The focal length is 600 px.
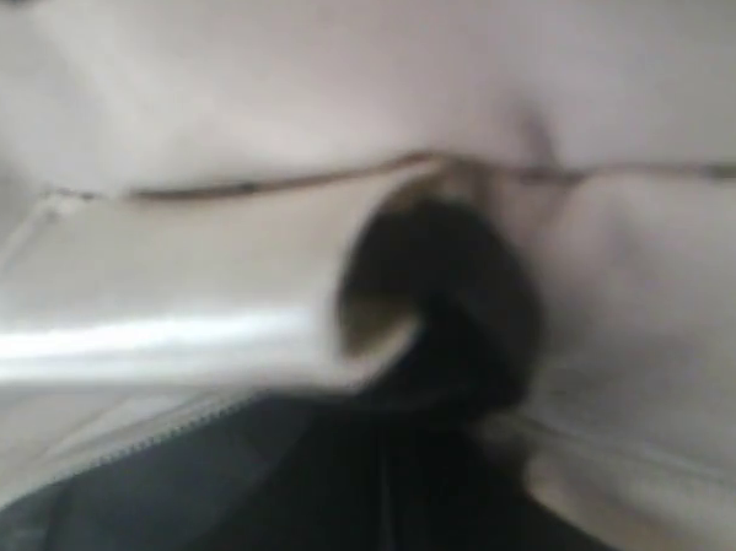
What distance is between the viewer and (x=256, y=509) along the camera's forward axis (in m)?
0.071

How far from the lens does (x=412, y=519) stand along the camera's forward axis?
0.225 feet

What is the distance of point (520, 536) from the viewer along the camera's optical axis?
0.063 m

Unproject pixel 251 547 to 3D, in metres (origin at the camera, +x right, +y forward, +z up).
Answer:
(-0.012, 0.063, -0.027)

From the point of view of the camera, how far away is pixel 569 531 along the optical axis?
2.53 inches

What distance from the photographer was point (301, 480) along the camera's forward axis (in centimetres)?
7.8

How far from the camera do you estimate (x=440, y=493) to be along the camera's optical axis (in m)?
0.073

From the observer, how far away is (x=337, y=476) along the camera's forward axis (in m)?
0.079

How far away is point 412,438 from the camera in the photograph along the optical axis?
0.287ft

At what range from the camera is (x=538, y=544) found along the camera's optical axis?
0.062 m

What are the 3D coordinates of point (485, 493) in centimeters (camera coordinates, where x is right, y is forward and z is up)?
(1.4, 7.3, -2.6)

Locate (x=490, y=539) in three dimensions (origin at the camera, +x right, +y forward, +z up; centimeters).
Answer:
(1.2, 6.3, -2.7)
